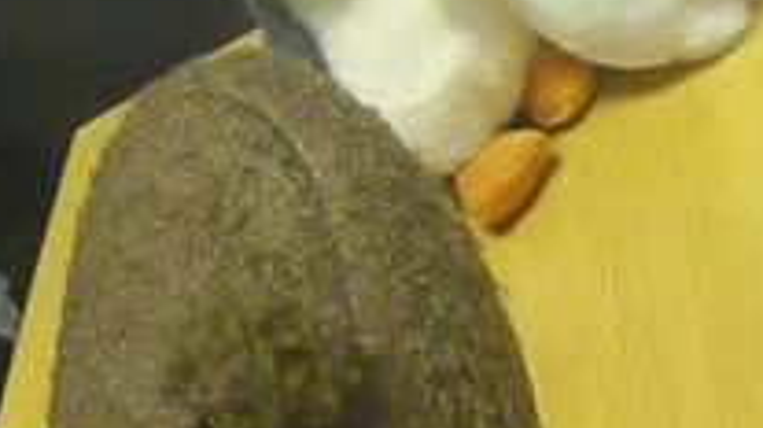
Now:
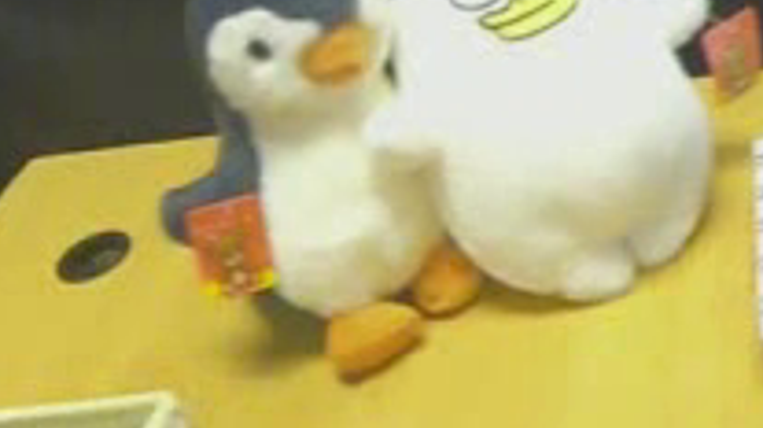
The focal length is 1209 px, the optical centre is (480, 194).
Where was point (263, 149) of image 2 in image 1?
[312, 23]
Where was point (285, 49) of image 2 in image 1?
out of view
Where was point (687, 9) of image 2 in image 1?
out of view
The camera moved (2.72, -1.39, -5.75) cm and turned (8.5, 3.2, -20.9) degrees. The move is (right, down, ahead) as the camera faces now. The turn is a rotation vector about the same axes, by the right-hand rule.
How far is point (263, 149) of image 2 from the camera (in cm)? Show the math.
Same point in image 1: (312, 23)
Lens distortion: too large to triangulate
Depth by eye: about 57.6 cm
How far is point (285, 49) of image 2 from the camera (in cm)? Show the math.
Same point in image 1: out of view, so can't triangulate
Depth by eye: about 54.0 cm
